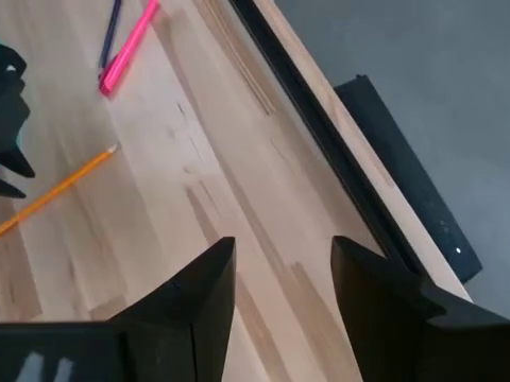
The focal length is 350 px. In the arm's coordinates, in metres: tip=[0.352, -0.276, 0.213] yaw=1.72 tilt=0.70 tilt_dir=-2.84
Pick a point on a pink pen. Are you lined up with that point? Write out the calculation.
Pink pen: pixel (113, 73)
Where the gripper would land if lowered straight down: (297, 287)
Error right in the image ≈ -0.203 m
Error up in the image ≈ 0.241 m
Image right, in the arm's axes = (cos(yaw), sin(yaw)) = (cos(1.72), sin(1.72)) = (-0.149, 0.989)
Image up, in the arm's axes = (-sin(yaw), cos(yaw)) = (-0.989, -0.149)
Move = error right * image right + error up * image up = -0.203 * (-0.149, 0.989) + 0.241 * (-0.989, -0.149) = (-0.208, -0.237) m
Target = tip + move = (0.352, -0.276) + (-0.208, -0.237) = (0.144, -0.513) m
Length of the move = sqrt((-0.208)^2 + (-0.237)^2) = 0.315 m
Lined up (within 0.02 m)? 0.315 >= 0.02, so no
